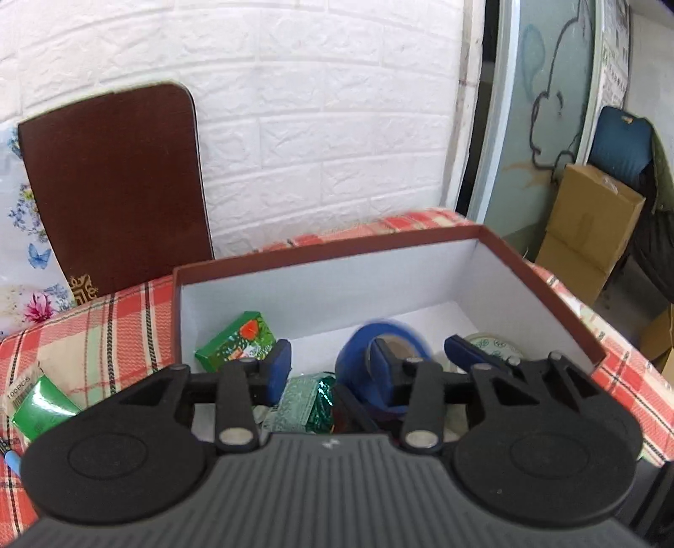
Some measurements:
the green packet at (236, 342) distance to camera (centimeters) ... 23
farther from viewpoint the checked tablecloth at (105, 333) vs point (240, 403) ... checked tablecloth at (105, 333)
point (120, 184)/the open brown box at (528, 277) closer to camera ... open brown box at (528, 277)
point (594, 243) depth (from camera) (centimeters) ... 82
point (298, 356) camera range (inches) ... 11
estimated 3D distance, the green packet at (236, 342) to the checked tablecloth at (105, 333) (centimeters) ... 19
